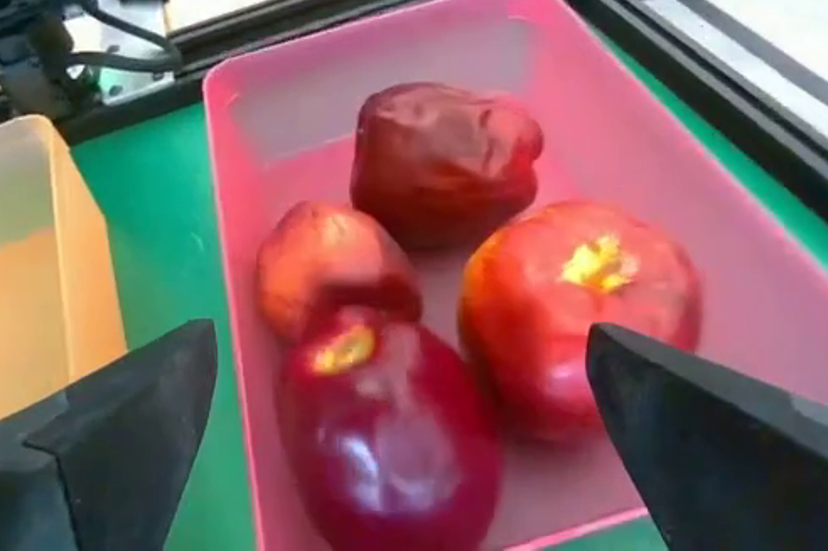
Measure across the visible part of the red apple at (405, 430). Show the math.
True span ≈ 6.5 cm
Opposite edges: (280, 430), (496, 430)
Span in pixels = 496 - 280 = 216 px
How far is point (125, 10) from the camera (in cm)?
42.1
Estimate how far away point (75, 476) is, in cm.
6.1
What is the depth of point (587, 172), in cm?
27.9
